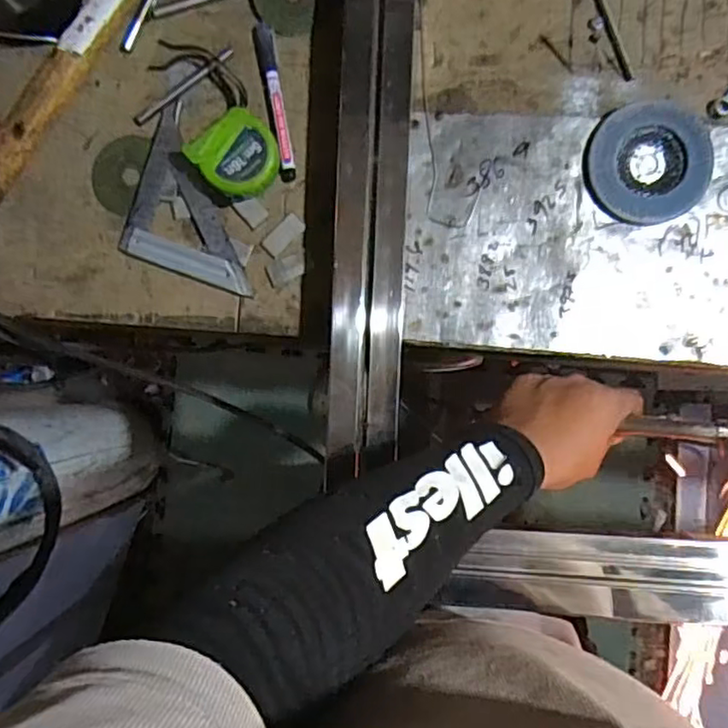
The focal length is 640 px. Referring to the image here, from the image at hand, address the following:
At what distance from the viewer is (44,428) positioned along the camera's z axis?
1005 millimetres

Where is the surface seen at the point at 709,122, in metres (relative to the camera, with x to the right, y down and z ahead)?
(0.274, -0.191, 0.505)

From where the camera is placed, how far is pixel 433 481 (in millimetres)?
376

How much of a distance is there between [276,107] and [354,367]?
233 mm

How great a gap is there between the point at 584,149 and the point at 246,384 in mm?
993

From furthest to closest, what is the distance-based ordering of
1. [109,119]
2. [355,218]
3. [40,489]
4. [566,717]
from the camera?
[40,489] → [109,119] → [355,218] → [566,717]

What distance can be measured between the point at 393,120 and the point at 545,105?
0.415 ft

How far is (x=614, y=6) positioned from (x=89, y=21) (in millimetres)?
426

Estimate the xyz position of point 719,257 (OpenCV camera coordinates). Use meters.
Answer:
(0.285, -0.085, 0.510)

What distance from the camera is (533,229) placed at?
52.1 cm

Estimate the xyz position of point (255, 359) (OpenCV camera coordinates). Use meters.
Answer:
(-0.232, -0.010, 1.354)

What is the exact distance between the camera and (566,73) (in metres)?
0.519

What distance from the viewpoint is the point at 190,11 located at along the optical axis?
0.547 metres

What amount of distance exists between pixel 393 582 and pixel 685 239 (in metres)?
0.375

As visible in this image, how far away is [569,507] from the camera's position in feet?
4.057

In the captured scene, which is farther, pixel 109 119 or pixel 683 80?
pixel 109 119

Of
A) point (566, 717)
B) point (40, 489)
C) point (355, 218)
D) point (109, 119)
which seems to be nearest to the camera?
point (566, 717)

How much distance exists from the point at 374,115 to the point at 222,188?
0.135m

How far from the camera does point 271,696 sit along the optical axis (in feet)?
0.834

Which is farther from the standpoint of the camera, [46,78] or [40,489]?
[40,489]

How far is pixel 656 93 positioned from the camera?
510 millimetres

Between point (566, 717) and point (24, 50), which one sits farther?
point (24, 50)

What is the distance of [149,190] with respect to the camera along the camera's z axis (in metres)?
0.549
